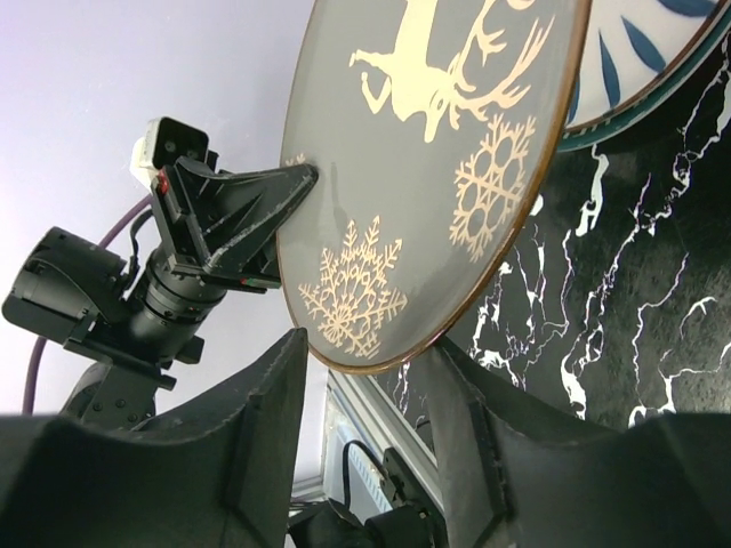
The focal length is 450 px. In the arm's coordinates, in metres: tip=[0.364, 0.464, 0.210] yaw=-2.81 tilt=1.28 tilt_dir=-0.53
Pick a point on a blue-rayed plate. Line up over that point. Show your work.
Blue-rayed plate: pixel (645, 45)
Spot straight below the gripper: (385, 335)
Error right in the picture ≈ -0.015 m, ignoring height (the point only appears right of the landing spot because of the viewpoint)
Error up in the picture ≈ 0.133 m
Picture right, in the arm's axes = (cos(yaw), sin(yaw)) = (cos(-2.81), sin(-2.81)) = (-0.946, -0.326)
Picture up, in the arm's axes = (-sin(yaw), cos(yaw)) = (0.326, -0.946)
Move = error right · picture right + error up · picture up = -0.015 · (-0.946, -0.326) + 0.133 · (0.326, -0.946) = (0.058, -0.121) m
New position = tip + move = (0.364, 0.464) + (0.058, -0.121) = (0.422, 0.343) m
Length of the move = √(0.058² + (-0.121)²) = 0.134 m
Lined up before the move (within 0.02 m)? 0.134 ≥ 0.02, so no
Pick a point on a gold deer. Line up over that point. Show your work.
Gold deer: pixel (417, 86)
Spot straight below the gripper: (385, 335)
Error right in the picture ≈ -0.012 m, ignoring height (the point only appears right of the landing spot because of the viewpoint)
Error up in the picture ≈ 0.091 m
Picture right, in the arm's axes = (cos(yaw), sin(yaw)) = (cos(-2.81), sin(-2.81)) = (-0.946, -0.326)
Picture up, in the arm's axes = (-sin(yaw), cos(yaw)) = (0.326, -0.946)
Move = error right · picture right + error up · picture up = -0.012 · (-0.946, -0.326) + 0.091 · (0.326, -0.946) = (0.041, -0.082) m
New position = tip + move = (0.364, 0.464) + (0.041, -0.082) = (0.405, 0.382) m
Length of the move = √(0.041² + (-0.082)²) = 0.092 m
Lined up before the move (within 0.02 m)? 0.092 ≥ 0.02, so no
